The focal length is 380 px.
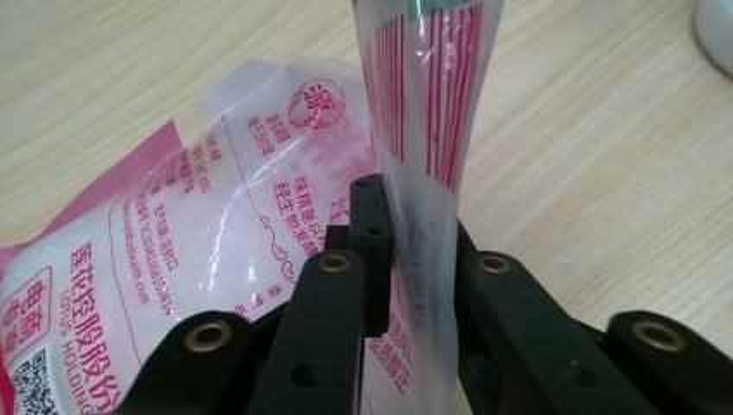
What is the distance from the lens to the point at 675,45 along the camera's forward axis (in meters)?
0.15

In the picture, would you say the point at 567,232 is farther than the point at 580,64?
No

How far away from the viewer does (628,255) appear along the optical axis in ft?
0.40

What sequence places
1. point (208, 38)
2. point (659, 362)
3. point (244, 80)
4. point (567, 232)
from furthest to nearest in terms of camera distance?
point (208, 38) → point (244, 80) → point (567, 232) → point (659, 362)

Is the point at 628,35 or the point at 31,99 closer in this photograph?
the point at 628,35

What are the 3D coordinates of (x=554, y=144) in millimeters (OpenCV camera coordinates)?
(71, -24, 142)

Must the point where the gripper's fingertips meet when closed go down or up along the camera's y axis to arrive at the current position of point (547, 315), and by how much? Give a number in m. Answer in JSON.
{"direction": "down", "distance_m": 0.021}

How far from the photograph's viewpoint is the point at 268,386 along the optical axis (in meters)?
0.05

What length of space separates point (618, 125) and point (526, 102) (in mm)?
34

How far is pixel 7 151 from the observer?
0.602 ft

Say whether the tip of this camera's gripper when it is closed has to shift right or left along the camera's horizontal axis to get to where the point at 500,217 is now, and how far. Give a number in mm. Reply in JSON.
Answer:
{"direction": "right", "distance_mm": 43}

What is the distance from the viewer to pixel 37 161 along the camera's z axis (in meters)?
0.18

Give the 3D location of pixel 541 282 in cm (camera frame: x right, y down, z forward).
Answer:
(5.8, 2.5, 12.3)

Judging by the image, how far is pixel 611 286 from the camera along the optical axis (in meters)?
0.12

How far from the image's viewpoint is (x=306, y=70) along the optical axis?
0.17 metres

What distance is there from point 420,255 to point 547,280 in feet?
0.22

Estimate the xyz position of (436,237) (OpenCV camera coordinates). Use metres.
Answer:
(0.014, 0.006, 0.075)

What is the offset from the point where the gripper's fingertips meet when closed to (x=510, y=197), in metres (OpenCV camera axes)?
(0.048, 0.001, 0.028)

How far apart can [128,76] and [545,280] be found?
8.47 inches

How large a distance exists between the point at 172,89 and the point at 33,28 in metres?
0.12

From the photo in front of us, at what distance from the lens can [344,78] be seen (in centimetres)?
16.1

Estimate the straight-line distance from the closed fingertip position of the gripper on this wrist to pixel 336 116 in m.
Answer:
0.05

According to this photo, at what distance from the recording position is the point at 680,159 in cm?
13.2

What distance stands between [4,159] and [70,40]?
0.08 metres

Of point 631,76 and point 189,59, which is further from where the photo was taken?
point 189,59

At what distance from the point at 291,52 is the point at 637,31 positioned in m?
0.15

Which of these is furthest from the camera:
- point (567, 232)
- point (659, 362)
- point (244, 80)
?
point (244, 80)
